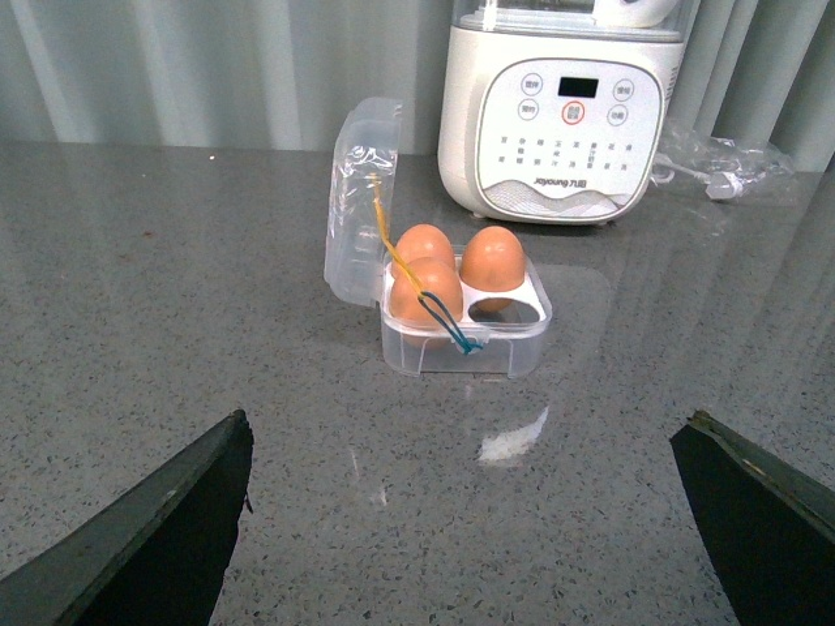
Compared with the jaws, the box at <465, 341> is off to the right.
